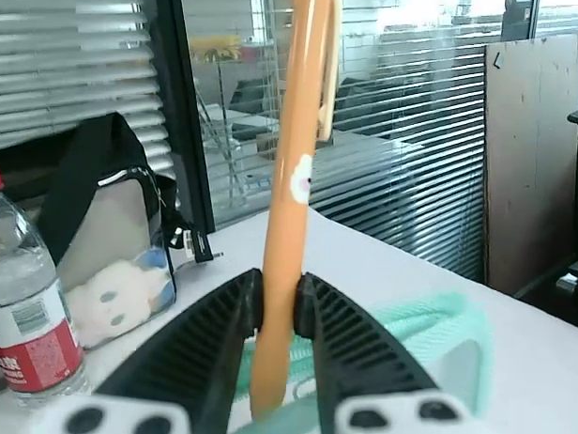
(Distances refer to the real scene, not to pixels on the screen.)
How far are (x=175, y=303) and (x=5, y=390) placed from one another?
0.18 metres

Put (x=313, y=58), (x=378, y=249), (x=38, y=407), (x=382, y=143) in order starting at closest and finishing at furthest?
(x=313, y=58) < (x=38, y=407) < (x=378, y=249) < (x=382, y=143)

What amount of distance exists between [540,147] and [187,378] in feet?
4.16

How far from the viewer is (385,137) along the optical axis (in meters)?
0.95

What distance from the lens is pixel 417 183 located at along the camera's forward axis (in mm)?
1050

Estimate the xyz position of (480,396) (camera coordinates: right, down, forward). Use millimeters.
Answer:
(160, 150, 353)

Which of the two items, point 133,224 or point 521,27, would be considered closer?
point 133,224

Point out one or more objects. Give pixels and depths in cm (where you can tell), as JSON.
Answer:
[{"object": "pen", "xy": [291, 178], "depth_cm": 13.3}, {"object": "clear bag", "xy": [109, 244]}, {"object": "water bottle", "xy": [23, 310]}]

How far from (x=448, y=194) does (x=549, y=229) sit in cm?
39.2

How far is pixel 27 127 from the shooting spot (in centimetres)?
54.8

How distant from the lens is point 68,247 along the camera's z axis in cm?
39.1

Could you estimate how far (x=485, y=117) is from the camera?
99.5cm

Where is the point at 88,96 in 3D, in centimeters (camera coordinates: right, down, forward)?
(-27.0, -16.3, 57.7)

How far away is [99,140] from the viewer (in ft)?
1.38

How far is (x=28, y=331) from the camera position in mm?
334

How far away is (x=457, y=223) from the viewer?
1182 millimetres

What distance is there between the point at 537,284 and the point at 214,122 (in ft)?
3.70

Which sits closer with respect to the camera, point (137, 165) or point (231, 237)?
point (137, 165)
